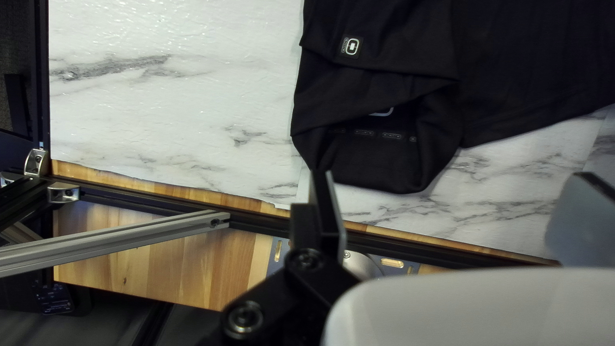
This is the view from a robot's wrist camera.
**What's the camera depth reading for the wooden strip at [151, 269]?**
21.1 in

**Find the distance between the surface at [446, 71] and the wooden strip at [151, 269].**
17.0 in

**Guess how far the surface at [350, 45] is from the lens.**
16.7 in

